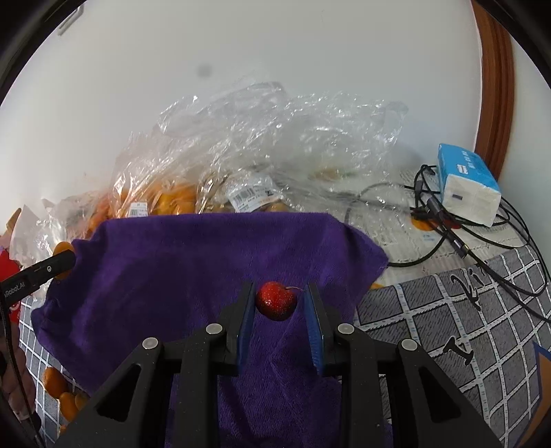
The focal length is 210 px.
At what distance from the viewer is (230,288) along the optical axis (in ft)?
0.59

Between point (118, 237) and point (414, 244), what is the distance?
370mm

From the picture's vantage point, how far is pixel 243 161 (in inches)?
9.76

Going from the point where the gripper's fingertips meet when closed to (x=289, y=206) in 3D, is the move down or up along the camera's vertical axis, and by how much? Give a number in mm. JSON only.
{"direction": "up", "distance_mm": 65}

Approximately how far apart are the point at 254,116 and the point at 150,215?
0.19 metres

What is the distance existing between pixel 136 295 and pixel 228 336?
6.87 inches

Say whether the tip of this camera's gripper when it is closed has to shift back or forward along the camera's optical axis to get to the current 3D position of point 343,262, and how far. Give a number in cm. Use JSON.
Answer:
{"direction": "forward", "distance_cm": 2.2}

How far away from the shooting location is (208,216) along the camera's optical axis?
21.0 cm

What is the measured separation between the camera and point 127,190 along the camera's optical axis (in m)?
0.28

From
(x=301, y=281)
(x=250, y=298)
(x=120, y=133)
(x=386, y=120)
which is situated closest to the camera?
(x=250, y=298)

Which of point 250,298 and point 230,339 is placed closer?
point 230,339

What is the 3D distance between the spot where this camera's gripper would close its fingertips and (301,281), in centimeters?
4.9

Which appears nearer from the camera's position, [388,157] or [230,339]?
[230,339]

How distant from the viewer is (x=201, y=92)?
0.827 ft

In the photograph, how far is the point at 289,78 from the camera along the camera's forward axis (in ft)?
0.80

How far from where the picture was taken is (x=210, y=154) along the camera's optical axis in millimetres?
269

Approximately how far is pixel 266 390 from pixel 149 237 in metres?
0.22

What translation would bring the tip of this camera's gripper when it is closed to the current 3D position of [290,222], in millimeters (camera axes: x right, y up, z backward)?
(9, 47, -62)

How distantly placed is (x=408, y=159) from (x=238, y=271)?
0.34m

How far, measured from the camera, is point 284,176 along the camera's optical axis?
0.761ft

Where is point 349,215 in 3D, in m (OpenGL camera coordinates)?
(0.077, 0.021, -0.225)

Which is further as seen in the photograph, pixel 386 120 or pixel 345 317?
pixel 386 120

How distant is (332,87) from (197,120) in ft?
0.66

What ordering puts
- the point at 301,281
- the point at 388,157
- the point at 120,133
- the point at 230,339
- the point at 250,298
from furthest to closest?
the point at 120,133 > the point at 388,157 > the point at 301,281 > the point at 250,298 > the point at 230,339

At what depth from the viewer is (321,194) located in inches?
9.34

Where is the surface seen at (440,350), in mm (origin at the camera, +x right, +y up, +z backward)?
(120, -86, -106)

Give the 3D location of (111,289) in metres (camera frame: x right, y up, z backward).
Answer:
(-0.201, -0.065, -0.189)
